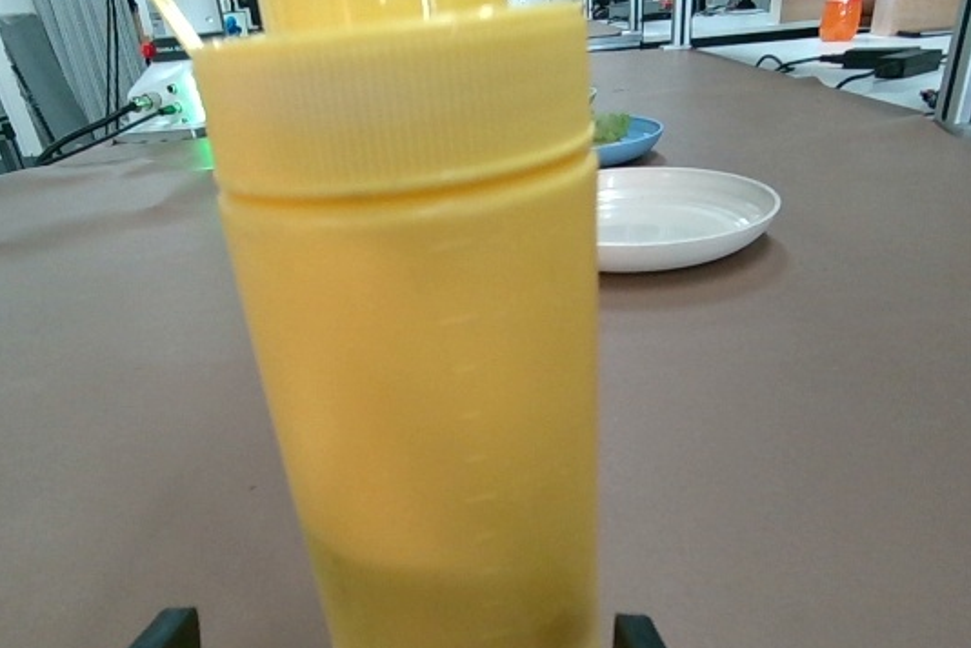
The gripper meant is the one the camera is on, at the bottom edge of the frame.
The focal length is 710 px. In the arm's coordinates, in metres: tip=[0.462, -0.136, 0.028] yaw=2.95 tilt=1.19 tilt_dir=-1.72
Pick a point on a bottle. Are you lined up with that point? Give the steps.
Bottle: pixel (408, 206)
Going straight down, the gripper lands at: (412, 628)
Error right in the image ≈ 0.016 m
Error up in the image ≈ -0.023 m, after correcting for the viewing angle (in raw pixels, the point is above the landing spot)
Image right, in the arm's axes = (cos(yaw), sin(yaw)) = (cos(2.95), sin(2.95)) = (-0.982, 0.190)
Image up, in the arm's axes = (-sin(yaw), cos(yaw)) = (-0.190, -0.982)
Move = error right × image right + error up × image up = 0.016 × (-0.982, 0.190) + (-0.023) × (-0.190, -0.982) = (-0.011, 0.026) m
Target = tip + move = (0.462, -0.136) + (-0.011, 0.026) = (0.451, -0.110) m
Distance to move = √((-0.011)² + 0.026²) = 0.028 m
Lined up (within 0.02 m)? 0.028 ≥ 0.02, so no
